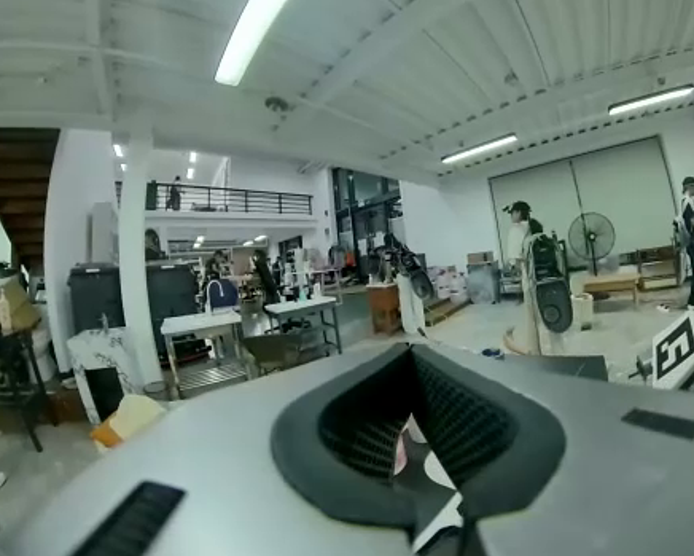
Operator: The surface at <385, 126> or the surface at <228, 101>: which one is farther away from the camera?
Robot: the surface at <385, 126>
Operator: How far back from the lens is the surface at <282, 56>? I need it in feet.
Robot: ~5.0 ft
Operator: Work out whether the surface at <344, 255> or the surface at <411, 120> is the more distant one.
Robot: the surface at <344, 255>
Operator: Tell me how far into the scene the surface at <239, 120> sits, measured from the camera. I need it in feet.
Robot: ~8.0 ft
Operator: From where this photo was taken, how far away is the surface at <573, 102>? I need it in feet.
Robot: ~5.0 ft
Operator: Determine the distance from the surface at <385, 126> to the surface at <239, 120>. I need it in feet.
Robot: ~6.1 ft
